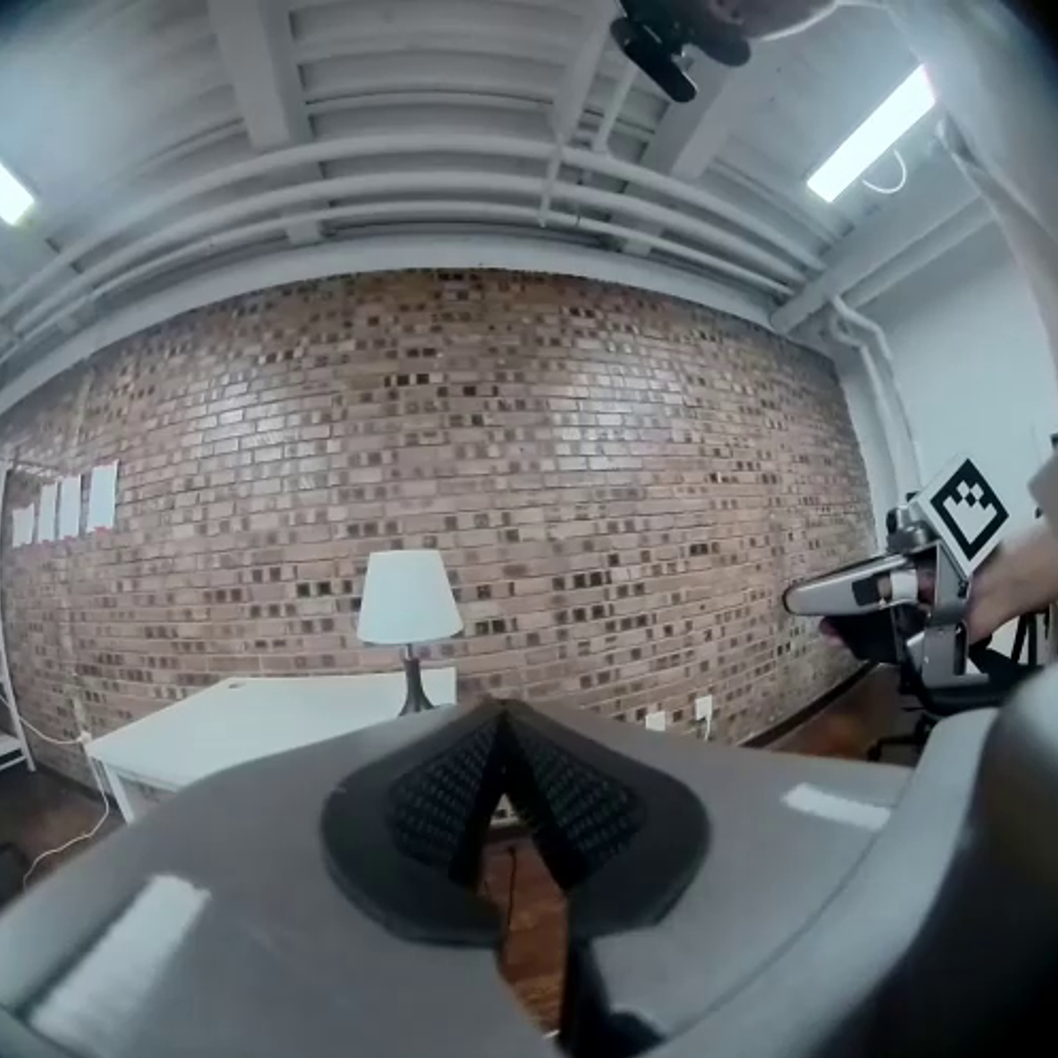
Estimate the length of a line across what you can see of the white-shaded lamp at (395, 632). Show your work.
Physical size ≈ 18.3 cm
Edges: (357, 632), (455, 632)
Apparent size = 455 − 357 = 98 px
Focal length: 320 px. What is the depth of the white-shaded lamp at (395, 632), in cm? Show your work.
Depth = focal length × physical size ÷ apparent size = 320 × 18.3 ÷ 98 = 59.8 cm
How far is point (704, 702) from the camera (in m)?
1.13
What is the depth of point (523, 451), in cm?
110.9
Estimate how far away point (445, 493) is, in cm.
105.2
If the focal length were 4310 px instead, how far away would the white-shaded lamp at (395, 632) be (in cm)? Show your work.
Depth = focal length × physical size ÷ apparent size = 4310 × 18.3 ÷ 98 = 804.8 cm
